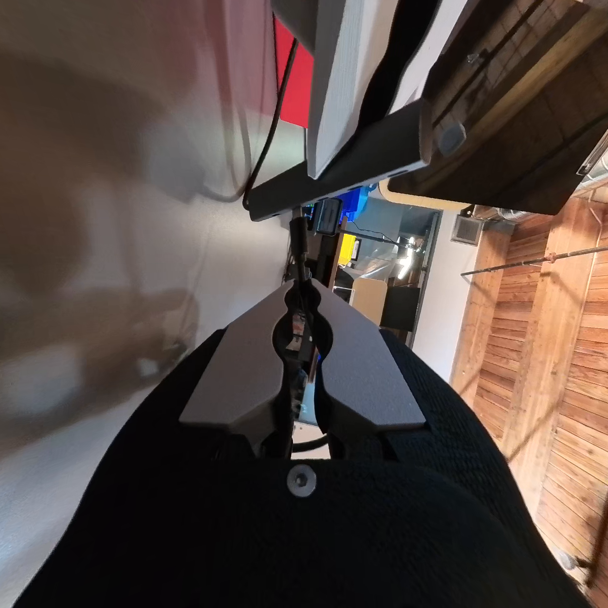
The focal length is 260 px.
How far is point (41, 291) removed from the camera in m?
0.07

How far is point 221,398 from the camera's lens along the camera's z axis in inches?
2.78

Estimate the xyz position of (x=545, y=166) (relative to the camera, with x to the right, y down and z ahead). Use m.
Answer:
(0.491, -0.279, 0.519)

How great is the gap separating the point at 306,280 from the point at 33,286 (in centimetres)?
9.7

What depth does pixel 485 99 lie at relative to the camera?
0.43m

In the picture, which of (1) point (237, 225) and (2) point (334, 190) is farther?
(1) point (237, 225)

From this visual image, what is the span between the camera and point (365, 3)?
0.07 m

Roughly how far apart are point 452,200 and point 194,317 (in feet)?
1.90

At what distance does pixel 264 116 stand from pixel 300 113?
5.1 cm

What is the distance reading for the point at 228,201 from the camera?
181 millimetres

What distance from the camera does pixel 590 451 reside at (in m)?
2.26

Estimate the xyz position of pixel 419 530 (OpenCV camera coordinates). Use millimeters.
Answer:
(20, 39, 44)

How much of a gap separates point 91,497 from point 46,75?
9.6cm

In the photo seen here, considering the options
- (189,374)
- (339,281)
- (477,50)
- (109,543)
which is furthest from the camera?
(339,281)

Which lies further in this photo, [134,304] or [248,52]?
[248,52]

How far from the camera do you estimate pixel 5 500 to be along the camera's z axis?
0.07 meters

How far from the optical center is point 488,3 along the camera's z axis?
366mm

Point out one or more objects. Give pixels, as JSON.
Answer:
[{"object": "thin black usb-c cable", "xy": [301, 263]}]
